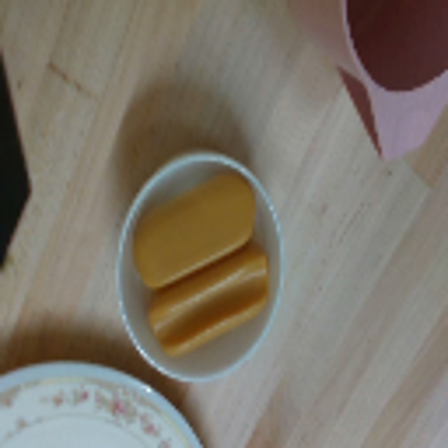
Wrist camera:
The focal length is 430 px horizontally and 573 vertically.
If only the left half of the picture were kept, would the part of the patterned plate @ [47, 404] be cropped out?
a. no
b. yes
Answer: a. no
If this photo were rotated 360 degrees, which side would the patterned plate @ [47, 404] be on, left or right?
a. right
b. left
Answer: b. left
